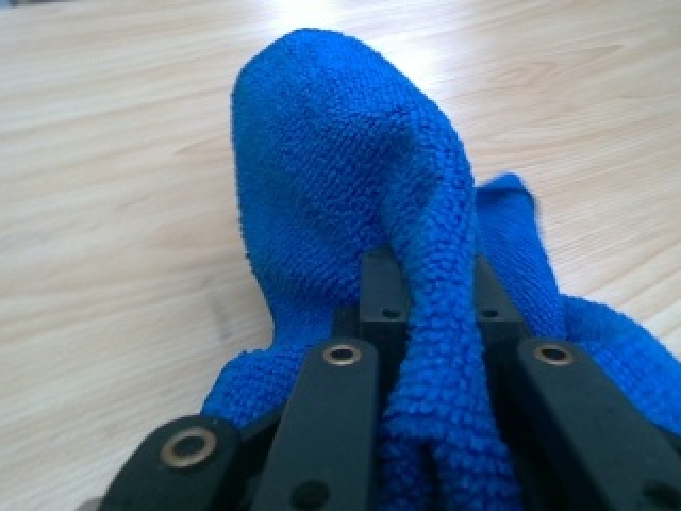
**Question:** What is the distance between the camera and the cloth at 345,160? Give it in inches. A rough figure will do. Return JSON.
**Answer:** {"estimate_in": 4}

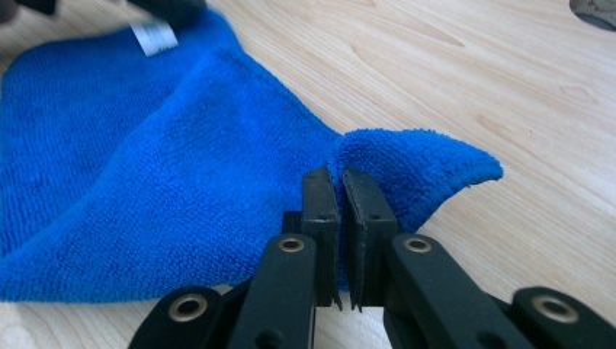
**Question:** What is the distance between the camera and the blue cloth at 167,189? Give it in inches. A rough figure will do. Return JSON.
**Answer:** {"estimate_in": 5}

